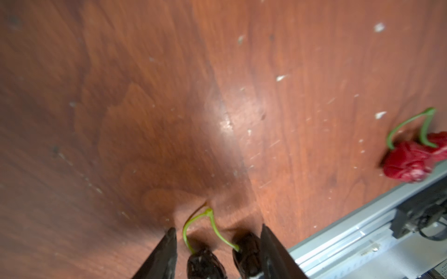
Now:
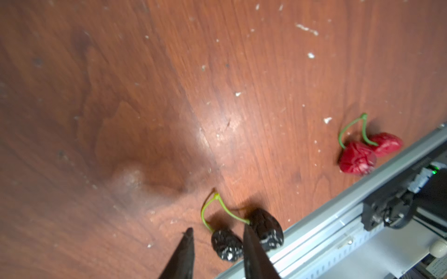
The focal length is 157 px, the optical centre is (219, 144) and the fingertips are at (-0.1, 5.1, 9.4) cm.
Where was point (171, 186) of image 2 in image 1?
[190, 191]
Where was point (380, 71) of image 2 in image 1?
out of view
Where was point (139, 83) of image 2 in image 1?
[154, 58]
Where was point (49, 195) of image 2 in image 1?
[44, 200]
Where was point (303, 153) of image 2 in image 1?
[344, 154]
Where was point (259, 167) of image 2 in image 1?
[292, 169]
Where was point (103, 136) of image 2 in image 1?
[108, 129]
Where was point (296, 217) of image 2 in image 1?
[322, 224]
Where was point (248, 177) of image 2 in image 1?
[278, 181]
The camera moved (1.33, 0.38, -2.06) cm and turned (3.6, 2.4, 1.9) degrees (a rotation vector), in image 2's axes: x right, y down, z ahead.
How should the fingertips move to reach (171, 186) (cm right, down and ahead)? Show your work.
Match in image 1: (190, 191)
Lens distortion: small
Corrected for the turn = (190, 191) rotated by (-3.6, -2.4, -1.9) degrees = (184, 204)
Shift in y = 204 - 186 = 18 px
Pixels from centre = 204 - 144 = 60 px
Depth = (focal length * move down - pixels from centre * move ahead) / shift = (157 * 0.38 - 60 * (-2.06)) / 18 = (59.66 - (-123.6)) / 18 = 183.26 / 18 = 10.2 cm
Right of the camera ≈ -3.1 cm
Down from the camera ≈ 2.5 cm
From the fingertips = (right, down, depth) - fingertips = (-3.1, 2.5, 10.2) - (-0.1, 5.1, 9.4) = (-3.0, -2.6, 0.8) cm
If I closed now, would that point be between the fingertips? no
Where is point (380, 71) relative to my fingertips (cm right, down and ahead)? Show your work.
Match in image 1: out of view, so can't triangulate
Depth ≈ 13.6 cm
Right of the camera ≈ 13.9 cm
Down from the camera ≈ -6.0 cm
From the fingertips = (right, down, depth) - fingertips = (13.9, -6.0, 13.6) - (-0.1, 5.1, 9.4) = (14.0, -11.1, 4.2) cm
If I closed now, would that point be between the fingertips? no
